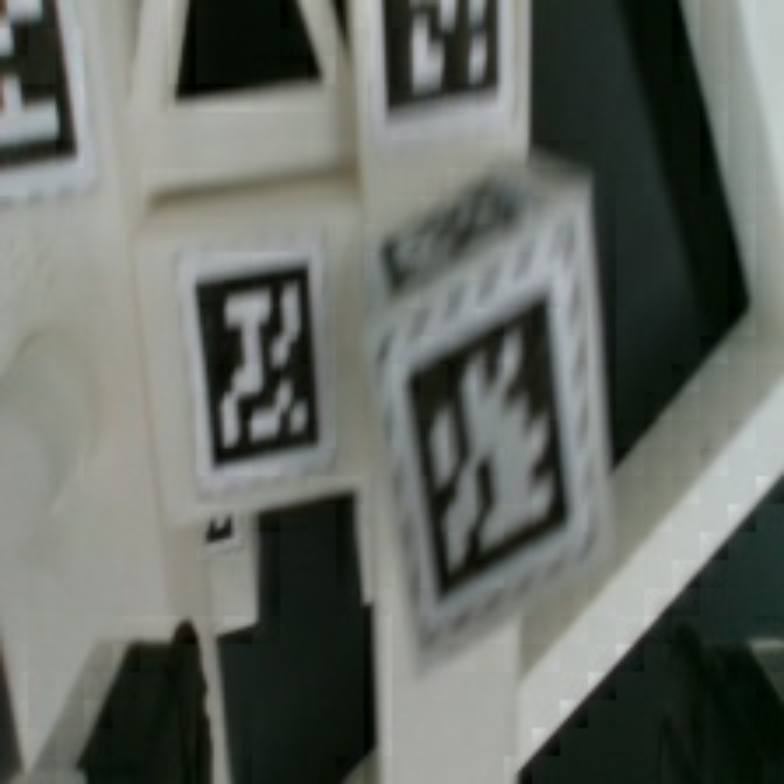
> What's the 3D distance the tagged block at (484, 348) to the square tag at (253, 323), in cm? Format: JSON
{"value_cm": 4.9}
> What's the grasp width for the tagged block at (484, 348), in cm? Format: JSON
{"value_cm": 3.3}
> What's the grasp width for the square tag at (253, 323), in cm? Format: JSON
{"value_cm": 2.5}
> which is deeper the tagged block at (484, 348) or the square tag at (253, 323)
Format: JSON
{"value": "square tag"}
